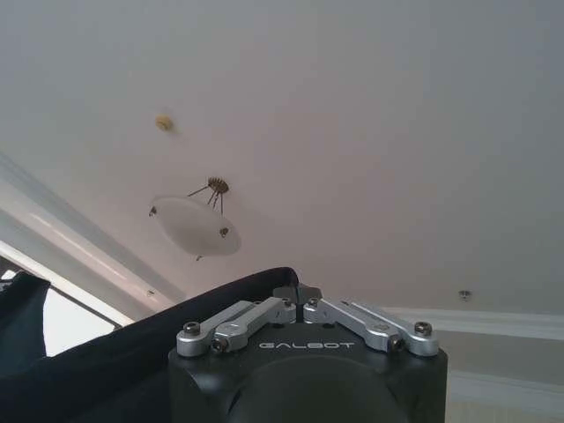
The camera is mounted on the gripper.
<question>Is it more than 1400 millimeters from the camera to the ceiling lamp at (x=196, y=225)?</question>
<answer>yes</answer>
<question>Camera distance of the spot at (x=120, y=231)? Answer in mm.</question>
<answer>approx. 3231 millimeters</answer>
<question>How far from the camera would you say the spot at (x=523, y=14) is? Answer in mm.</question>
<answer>approx. 1054 millimeters</answer>
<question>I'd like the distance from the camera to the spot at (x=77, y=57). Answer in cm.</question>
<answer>approx. 171.4 centimeters</answer>
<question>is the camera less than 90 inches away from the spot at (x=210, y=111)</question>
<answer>yes</answer>
